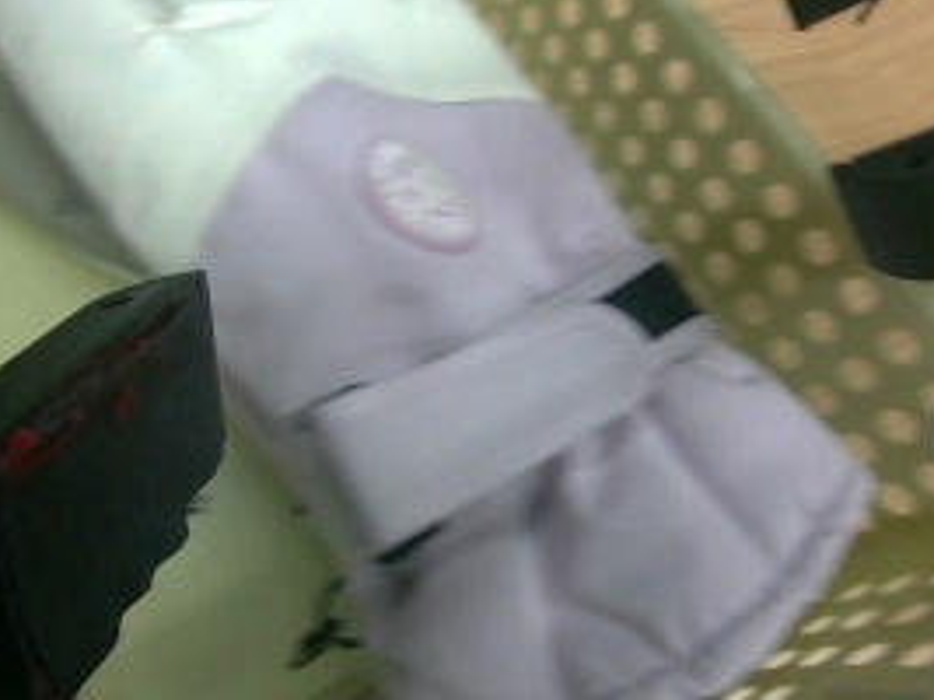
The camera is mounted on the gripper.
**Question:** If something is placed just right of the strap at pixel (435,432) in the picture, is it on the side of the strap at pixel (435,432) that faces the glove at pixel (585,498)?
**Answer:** Yes.

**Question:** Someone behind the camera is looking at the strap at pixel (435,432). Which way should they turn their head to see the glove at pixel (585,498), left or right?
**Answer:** Right.

